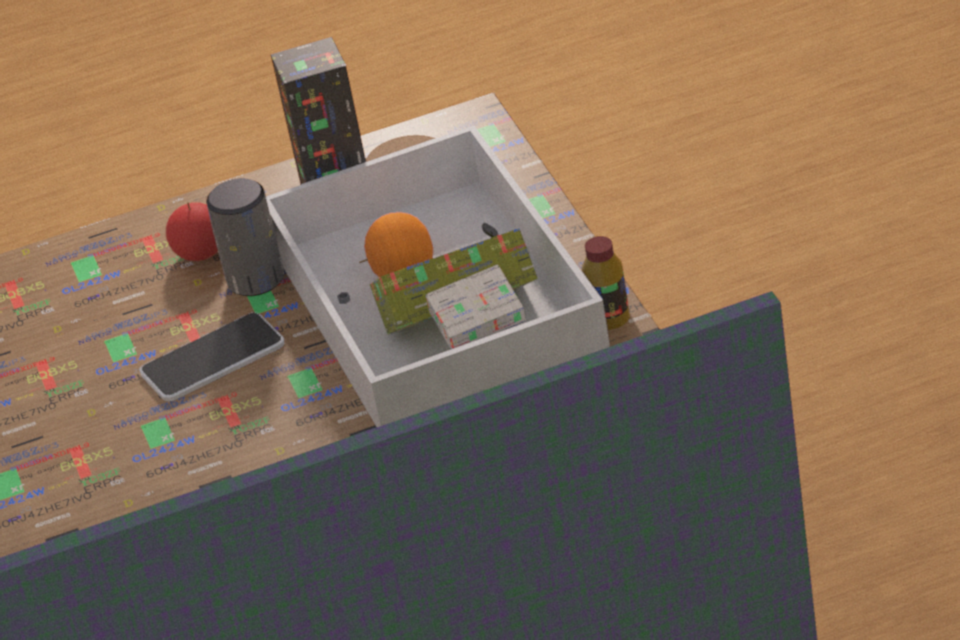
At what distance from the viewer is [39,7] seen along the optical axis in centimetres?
527.4

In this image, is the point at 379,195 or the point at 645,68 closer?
the point at 379,195

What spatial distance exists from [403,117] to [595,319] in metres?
1.803

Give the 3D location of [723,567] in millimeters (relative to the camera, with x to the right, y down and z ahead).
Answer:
(238, 242, 2856)

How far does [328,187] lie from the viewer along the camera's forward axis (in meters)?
3.307

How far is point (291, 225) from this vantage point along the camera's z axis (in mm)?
3317

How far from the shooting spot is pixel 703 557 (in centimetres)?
283.9

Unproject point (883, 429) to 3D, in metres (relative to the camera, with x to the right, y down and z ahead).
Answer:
(0.557, 0.151, 4.027)

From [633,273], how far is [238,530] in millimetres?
1842

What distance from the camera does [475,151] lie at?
3347mm

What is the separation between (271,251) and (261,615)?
0.663 m

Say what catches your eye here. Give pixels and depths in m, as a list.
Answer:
- box (444, 271): 3.112 m
- bottle (607, 280): 3.090 m

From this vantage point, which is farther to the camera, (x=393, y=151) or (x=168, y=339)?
(x=393, y=151)

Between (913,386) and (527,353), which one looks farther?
(913,386)

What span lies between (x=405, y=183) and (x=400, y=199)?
0.021 metres

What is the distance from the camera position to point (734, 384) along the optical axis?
2728 millimetres

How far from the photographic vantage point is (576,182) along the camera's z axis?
4597mm

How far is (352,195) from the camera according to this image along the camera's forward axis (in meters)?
3.325
